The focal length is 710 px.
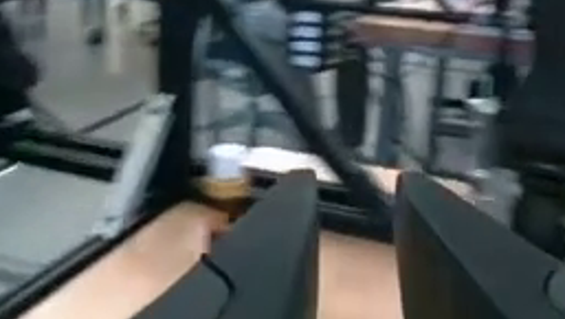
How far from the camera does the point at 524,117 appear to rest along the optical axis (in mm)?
592

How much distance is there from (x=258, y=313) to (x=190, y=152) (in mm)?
677

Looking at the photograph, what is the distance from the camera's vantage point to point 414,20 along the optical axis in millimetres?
1952

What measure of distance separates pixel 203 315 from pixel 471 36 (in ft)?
5.951

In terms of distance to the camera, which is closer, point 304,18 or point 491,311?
point 491,311

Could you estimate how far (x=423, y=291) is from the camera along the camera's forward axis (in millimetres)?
95

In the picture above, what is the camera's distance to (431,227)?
8.9cm

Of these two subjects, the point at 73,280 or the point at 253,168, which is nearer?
the point at 73,280

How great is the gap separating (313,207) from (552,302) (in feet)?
0.121

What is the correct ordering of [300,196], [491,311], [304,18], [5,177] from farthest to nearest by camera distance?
[5,177]
[304,18]
[300,196]
[491,311]

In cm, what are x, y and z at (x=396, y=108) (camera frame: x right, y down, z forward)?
(31.6, -14.2, 196.5)

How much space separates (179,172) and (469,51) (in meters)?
1.242

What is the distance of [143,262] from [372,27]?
1.401 meters

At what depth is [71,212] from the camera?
8.591 feet

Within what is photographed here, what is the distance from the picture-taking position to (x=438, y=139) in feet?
10.454

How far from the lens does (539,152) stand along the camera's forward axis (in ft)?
1.961

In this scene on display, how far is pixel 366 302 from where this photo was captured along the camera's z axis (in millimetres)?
579

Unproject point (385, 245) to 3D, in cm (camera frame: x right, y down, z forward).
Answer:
(9.6, 7.8, 67.5)

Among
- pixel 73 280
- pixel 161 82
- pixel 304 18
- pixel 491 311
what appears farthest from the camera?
pixel 304 18

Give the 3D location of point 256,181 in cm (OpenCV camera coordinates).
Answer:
(-2.7, 2.1, 75.7)

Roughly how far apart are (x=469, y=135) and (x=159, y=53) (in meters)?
2.630

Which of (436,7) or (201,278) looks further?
(436,7)

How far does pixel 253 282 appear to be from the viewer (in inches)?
2.81
